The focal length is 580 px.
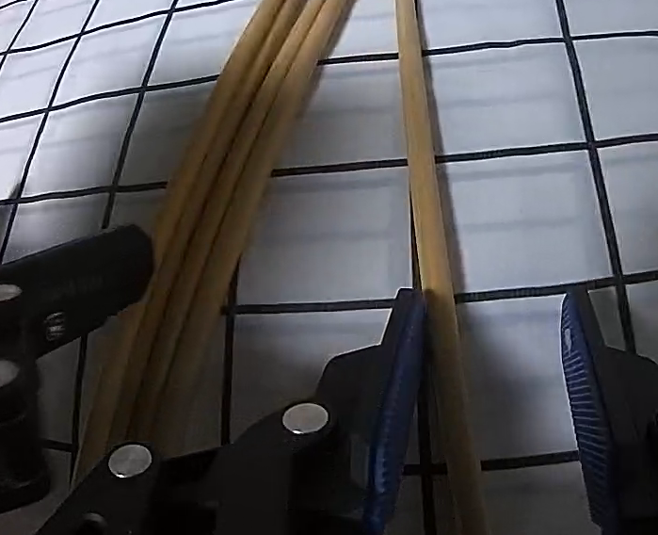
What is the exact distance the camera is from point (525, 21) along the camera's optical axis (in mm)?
158

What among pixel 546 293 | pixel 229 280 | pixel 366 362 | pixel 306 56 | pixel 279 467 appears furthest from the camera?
pixel 306 56

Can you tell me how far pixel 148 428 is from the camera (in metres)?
0.138

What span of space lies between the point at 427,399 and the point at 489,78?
0.297 ft

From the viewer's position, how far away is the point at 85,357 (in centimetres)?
15.3

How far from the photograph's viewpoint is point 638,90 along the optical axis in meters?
0.138

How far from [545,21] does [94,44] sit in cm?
17.2

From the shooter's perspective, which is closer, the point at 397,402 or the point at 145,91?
the point at 397,402

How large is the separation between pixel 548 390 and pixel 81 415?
12.0 centimetres

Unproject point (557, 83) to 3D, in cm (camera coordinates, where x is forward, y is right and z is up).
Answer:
(14.6, 6.3, 5.1)

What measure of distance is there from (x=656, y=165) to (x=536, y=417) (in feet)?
0.235

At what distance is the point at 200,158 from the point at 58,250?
60mm

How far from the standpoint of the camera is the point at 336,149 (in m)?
0.158

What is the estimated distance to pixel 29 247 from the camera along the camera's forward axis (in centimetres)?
17.6

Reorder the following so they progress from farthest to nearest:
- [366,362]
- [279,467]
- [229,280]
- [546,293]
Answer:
[229,280], [546,293], [366,362], [279,467]

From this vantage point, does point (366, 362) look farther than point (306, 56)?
No

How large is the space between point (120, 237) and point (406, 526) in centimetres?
8.7

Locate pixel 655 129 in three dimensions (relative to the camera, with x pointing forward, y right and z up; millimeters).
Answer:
(132, 85, 35)

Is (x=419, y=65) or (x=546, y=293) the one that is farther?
(x=419, y=65)

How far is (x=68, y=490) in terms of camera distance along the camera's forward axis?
139 millimetres

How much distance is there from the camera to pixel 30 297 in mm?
100

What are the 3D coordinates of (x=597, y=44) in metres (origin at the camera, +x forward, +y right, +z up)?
(0.147, 0.077, 0.065)

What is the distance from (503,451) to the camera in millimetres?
116
